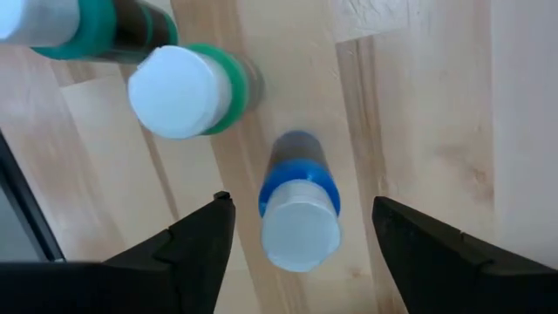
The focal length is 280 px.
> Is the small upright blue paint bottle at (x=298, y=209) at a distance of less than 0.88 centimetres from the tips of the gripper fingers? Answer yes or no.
No.
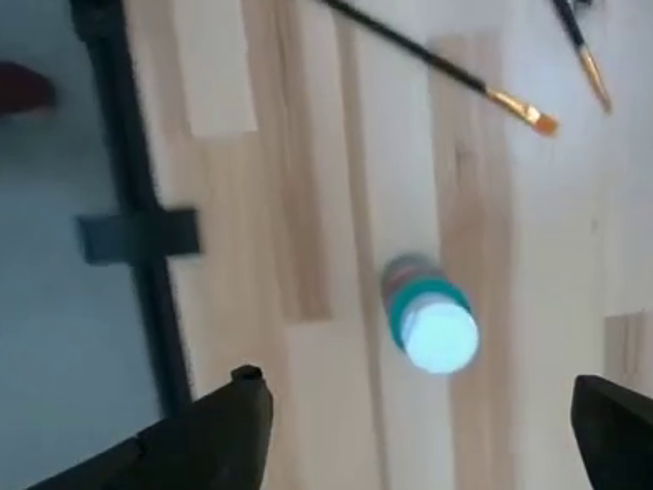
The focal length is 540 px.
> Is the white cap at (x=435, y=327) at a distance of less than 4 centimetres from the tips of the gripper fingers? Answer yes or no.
No.
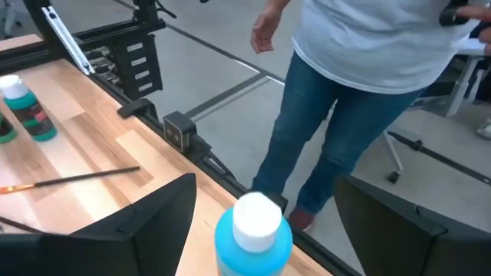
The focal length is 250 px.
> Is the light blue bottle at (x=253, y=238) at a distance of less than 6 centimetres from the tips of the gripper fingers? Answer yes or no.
Yes.
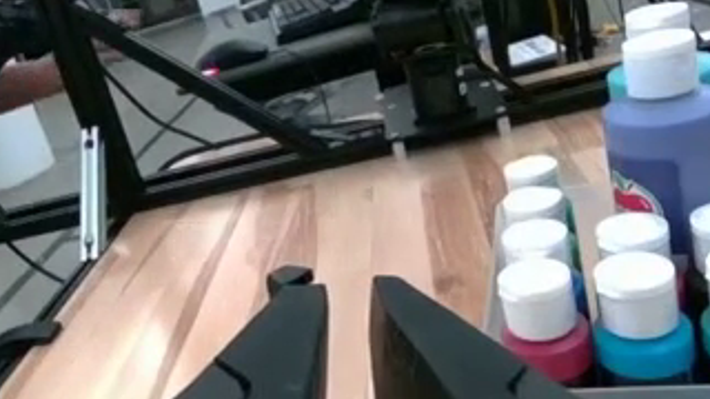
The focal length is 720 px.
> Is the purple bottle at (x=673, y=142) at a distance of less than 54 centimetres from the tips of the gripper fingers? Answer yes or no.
Yes.
